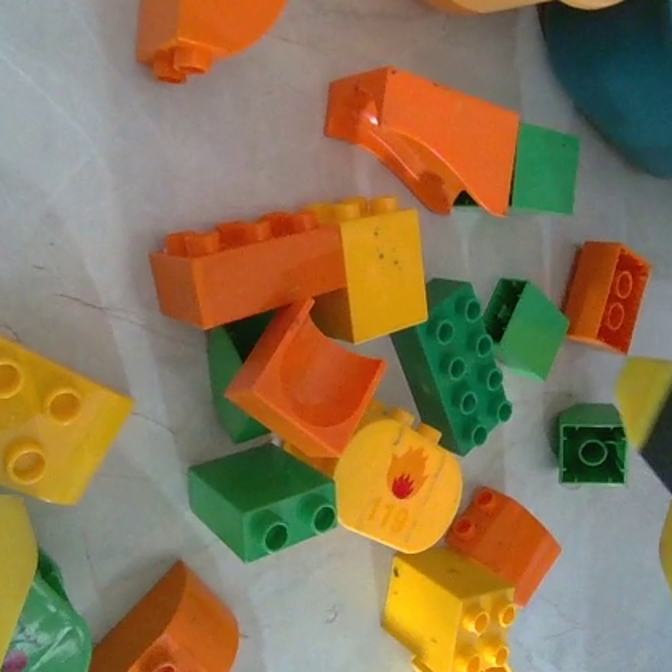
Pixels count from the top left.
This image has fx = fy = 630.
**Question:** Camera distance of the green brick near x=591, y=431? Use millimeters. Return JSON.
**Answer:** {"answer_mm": 309}

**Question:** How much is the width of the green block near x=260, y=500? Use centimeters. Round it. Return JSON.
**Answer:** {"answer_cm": 4}

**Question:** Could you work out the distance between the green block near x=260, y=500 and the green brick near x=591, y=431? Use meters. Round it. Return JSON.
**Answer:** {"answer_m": 0.20}

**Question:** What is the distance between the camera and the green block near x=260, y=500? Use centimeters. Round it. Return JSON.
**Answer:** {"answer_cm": 18}

